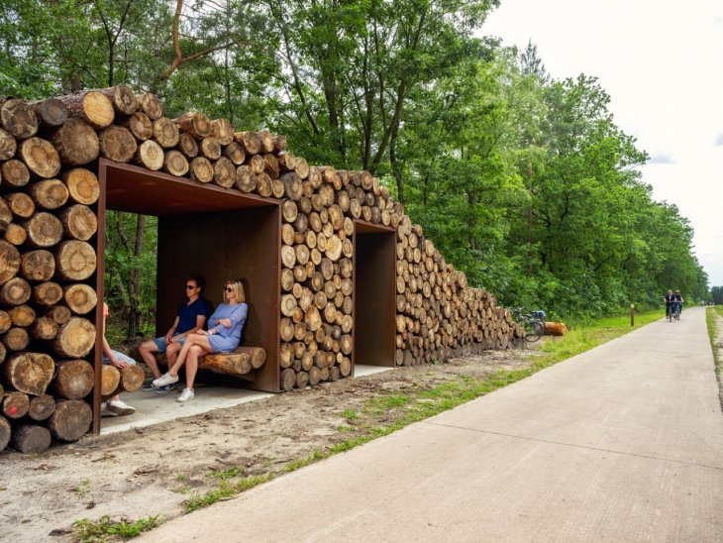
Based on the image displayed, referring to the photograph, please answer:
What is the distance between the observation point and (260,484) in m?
3.38

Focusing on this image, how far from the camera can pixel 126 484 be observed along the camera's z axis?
3334 millimetres

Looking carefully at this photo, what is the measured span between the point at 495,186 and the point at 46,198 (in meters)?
14.8

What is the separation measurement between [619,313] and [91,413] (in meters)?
31.6

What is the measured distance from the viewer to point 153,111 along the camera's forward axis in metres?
4.80

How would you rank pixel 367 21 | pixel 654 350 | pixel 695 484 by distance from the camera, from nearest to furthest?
pixel 695 484
pixel 654 350
pixel 367 21

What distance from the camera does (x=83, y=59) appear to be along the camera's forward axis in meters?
10.8

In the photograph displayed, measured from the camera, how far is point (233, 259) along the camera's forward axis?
22.2 ft

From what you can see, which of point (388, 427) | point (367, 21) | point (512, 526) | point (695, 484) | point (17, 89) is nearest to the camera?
point (512, 526)

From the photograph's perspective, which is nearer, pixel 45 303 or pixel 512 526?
pixel 512 526

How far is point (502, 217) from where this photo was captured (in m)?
20.9

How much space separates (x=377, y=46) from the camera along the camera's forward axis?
15.1 m

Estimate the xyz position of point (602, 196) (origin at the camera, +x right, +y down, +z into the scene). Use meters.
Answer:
(11.90, -3.69, 26.05)

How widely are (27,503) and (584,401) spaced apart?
5.56m

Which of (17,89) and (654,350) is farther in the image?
(654,350)

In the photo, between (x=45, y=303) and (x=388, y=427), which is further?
(x=388, y=427)

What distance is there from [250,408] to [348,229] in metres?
3.01

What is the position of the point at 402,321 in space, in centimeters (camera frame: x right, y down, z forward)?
(69, 84, 885)

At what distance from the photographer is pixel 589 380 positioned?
779 cm

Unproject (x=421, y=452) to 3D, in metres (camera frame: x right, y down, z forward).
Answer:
(0.47, 1.41, 4.12)

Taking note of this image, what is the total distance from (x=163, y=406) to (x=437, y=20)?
1330 centimetres

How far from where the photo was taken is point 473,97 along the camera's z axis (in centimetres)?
1655

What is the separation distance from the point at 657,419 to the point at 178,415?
4.83 meters
